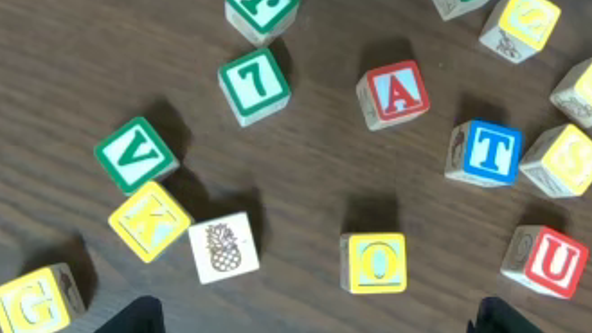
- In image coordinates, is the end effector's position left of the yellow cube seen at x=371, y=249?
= yes
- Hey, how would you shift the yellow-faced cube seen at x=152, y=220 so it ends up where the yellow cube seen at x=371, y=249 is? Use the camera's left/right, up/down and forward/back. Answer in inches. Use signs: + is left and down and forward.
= [-4.4, 0.7, 0.4]
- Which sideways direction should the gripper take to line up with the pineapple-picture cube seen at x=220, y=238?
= left
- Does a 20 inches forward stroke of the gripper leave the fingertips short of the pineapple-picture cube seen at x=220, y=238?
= no
